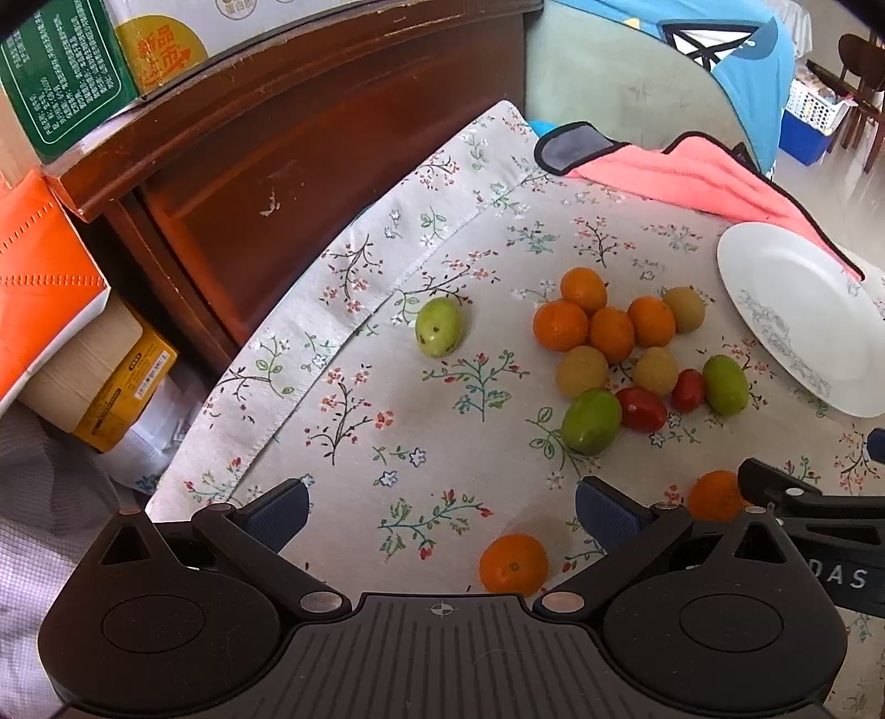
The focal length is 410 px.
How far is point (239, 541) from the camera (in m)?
0.077
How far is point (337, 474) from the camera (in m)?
0.211
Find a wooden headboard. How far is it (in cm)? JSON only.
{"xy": [228, 181], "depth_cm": 18.6}
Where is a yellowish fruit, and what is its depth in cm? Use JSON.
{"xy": [582, 370], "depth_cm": 20.6}
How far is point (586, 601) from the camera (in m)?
0.060
